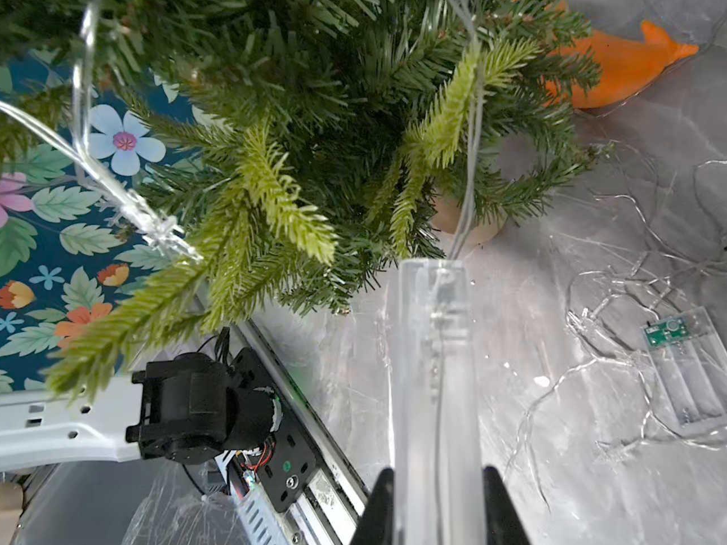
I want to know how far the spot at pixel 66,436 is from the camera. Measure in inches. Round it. 14 in.
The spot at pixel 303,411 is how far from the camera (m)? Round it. 0.47 m.
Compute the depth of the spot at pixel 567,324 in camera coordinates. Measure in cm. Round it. 33 cm.
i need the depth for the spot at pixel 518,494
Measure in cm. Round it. 31 cm.
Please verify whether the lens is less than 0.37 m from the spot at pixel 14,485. No.
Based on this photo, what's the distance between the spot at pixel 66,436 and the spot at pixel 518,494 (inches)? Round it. 15 in.
